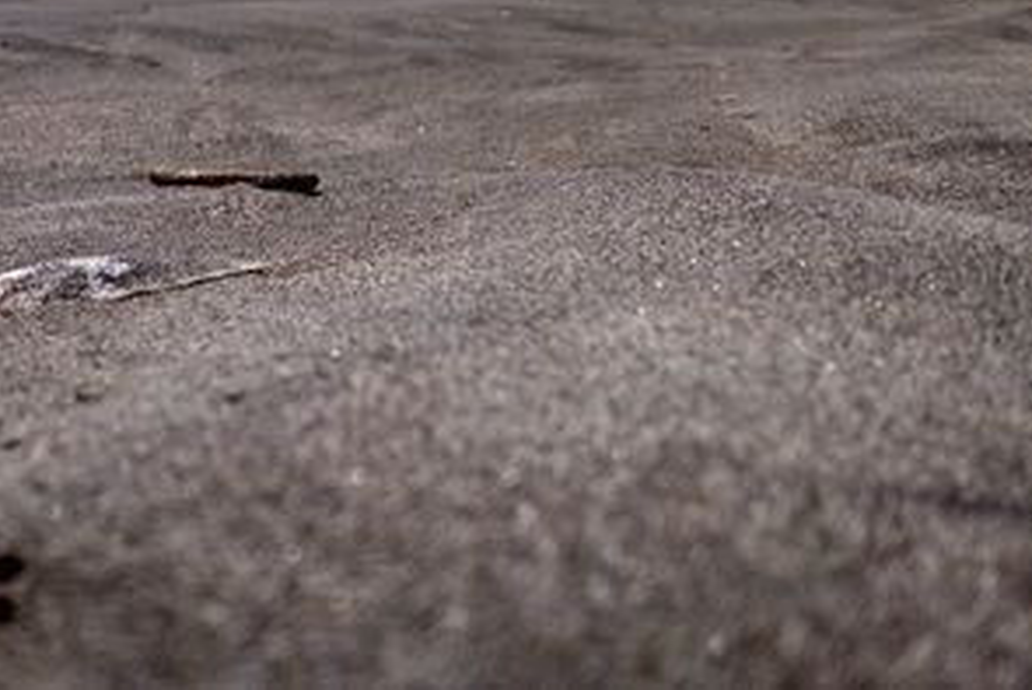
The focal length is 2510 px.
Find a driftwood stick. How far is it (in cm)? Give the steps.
Pixel: (239, 180)
Endpoints: (148, 173), (316, 183)
Apparent span = √((316 − 148)² + (183 − 173)²) = 168 px
Actual span ≈ 5.5 cm
Depth = focal length × actual span ÷ apparent span = 2510 × 5.5 ÷ 168 = 82.2 cm
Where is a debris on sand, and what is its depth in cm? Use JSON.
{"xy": [57, 288], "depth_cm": 65.1}
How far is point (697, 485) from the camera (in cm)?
47.5
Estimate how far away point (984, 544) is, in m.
0.47
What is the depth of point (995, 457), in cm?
49.3
